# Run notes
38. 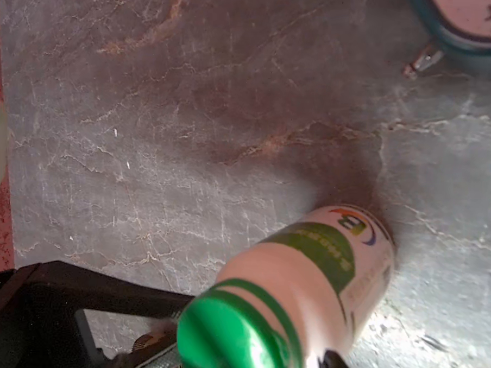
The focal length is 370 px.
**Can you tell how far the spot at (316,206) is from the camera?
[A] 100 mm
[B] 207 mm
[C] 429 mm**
[B]

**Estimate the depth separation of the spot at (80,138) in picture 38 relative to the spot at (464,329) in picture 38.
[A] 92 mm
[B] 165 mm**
[B]

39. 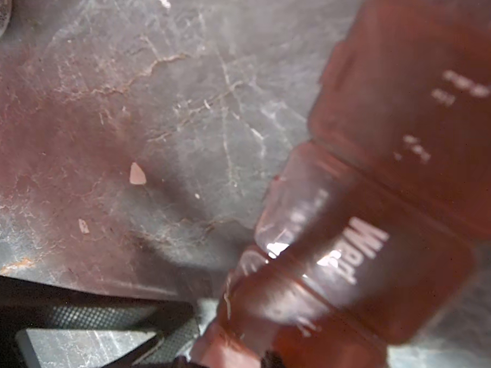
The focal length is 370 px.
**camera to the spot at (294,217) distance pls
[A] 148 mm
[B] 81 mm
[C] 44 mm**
[B]

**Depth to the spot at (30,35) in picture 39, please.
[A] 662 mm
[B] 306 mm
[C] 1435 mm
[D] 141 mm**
[D]

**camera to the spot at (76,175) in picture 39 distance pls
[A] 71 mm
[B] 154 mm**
[B]

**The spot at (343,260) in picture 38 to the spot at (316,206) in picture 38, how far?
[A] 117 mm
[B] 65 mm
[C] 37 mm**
[B]

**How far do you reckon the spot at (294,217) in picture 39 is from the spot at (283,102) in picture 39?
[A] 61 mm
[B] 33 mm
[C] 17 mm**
[B]

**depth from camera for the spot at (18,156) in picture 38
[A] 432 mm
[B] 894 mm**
[A]

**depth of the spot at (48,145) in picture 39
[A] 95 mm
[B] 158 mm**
[B]

